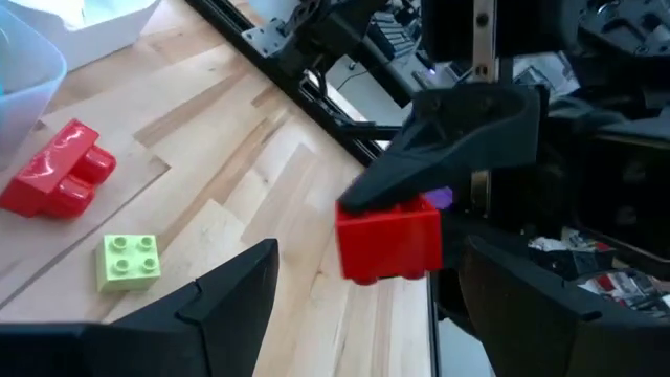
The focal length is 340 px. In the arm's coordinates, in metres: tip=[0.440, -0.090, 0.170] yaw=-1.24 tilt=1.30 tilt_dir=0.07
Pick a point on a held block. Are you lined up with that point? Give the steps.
Held block: pixel (389, 240)
Spot straight below the gripper: (369, 250)
Offset right in the image: about 0.002 m
Offset up in the image: about 0.000 m
Image right, in the arm's axes = (cos(yaw), sin(yaw)) = (cos(-1.24), sin(-1.24)) = (0.325, -0.946)
Image up, in the arm's axes = (-sin(yaw), cos(yaw)) = (0.946, 0.325)
Move = offset right * image right + offset up * image up = 0.002 * (0.325, -0.946) + 0.000 * (0.946, 0.325) = (0.001, -0.002) m
New position = tip + move = (0.440, -0.090) + (0.001, -0.002) = (0.441, -0.092) m
Distance to move = sqrt(0.001^2 + (-0.002)^2) = 0.002 m
Lined up (within 0.02 m)? 0.002 < 0.02, so yes
